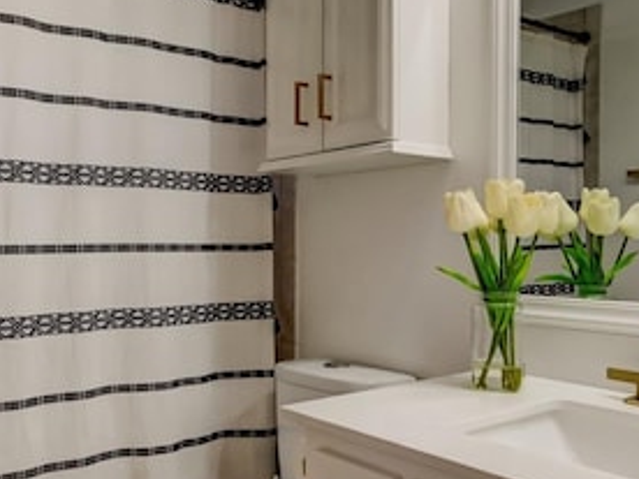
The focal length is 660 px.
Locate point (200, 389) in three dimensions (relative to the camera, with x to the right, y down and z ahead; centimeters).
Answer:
(-34, 44, 193)

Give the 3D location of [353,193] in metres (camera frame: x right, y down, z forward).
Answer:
(0.10, -0.13, 1.85)

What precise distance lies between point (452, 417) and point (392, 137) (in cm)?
65

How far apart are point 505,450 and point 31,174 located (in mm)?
1321

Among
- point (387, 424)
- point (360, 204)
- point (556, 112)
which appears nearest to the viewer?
point (387, 424)

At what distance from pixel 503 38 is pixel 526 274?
54 centimetres

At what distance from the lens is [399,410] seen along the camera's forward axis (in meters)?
1.10

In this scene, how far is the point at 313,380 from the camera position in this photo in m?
1.75

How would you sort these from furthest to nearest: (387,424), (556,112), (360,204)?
1. (360,204)
2. (556,112)
3. (387,424)

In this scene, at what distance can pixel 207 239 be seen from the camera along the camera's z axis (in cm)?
195

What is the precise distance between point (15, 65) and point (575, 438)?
1511mm

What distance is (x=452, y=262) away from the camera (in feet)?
5.13

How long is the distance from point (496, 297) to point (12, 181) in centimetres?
118

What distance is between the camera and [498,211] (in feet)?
4.08

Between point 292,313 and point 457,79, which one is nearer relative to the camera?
point 457,79

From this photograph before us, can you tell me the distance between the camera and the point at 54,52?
5.57 ft

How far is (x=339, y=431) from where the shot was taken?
103 cm

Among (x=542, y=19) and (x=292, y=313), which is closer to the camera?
(x=542, y=19)

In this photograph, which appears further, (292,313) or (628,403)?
(292,313)

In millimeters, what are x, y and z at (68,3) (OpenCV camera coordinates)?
(-653, -617, 1716)

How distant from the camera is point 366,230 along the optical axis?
1806 mm

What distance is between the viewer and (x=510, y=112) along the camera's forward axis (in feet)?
4.74

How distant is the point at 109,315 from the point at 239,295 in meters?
0.40
